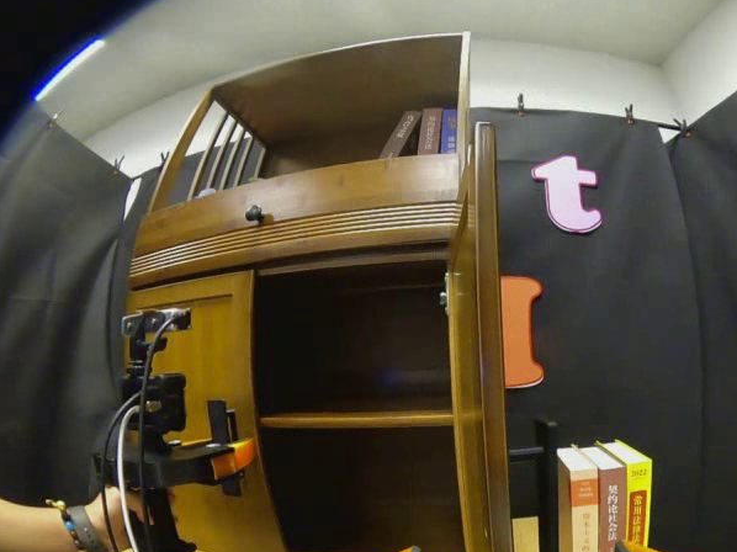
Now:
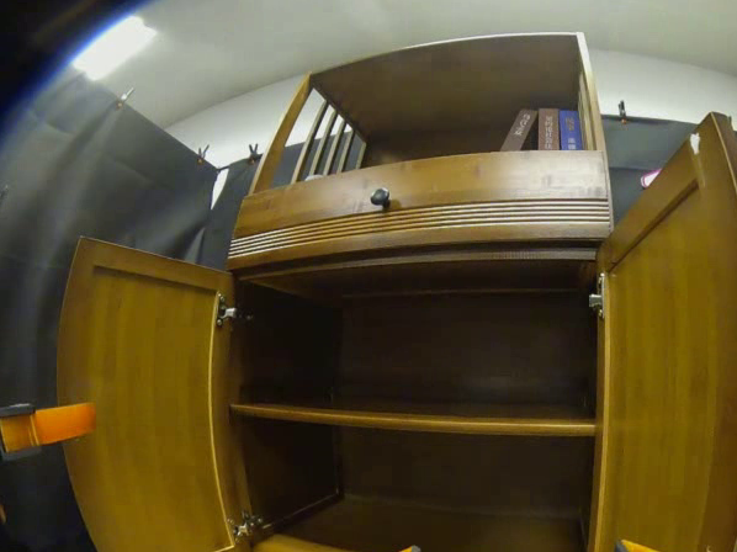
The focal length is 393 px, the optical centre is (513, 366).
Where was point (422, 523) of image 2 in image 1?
[329, 517]
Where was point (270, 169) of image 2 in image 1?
[168, 186]
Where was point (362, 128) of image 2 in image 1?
[262, 135]
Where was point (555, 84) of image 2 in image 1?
[442, 84]
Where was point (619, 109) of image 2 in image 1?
[518, 101]
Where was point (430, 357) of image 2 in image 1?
[322, 358]
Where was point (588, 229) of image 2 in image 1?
[441, 231]
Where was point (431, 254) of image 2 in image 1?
[301, 264]
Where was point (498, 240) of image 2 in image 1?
[357, 248]
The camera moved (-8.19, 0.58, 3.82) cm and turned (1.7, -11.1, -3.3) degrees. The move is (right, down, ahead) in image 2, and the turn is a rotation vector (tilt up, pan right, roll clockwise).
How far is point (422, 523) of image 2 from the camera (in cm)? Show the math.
In image 1: (329, 517)
Lens distortion: too large to triangulate
Depth: about 73.0 cm
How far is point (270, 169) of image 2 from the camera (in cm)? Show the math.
In image 1: (168, 186)
Lens distortion: too large to triangulate
Depth: about 55.2 cm
